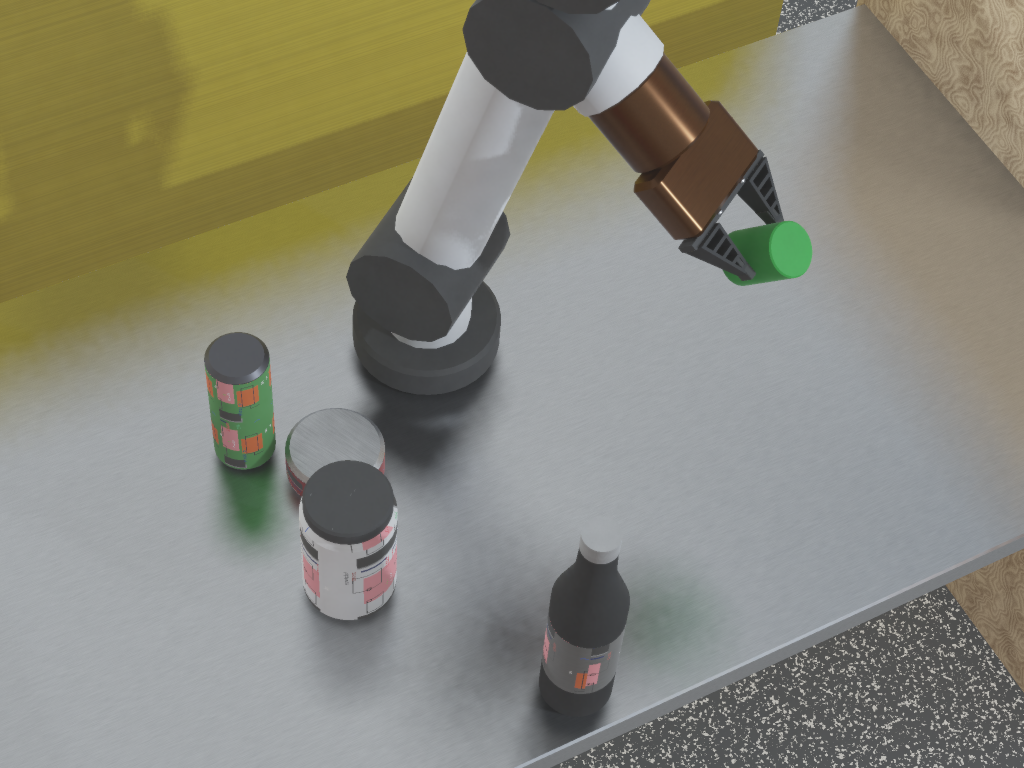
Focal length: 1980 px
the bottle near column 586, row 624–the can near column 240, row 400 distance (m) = 0.35
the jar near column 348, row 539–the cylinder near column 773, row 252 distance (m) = 0.39
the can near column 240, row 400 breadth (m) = 0.05
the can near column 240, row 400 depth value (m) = 1.62
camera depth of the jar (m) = 1.53
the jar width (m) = 0.07
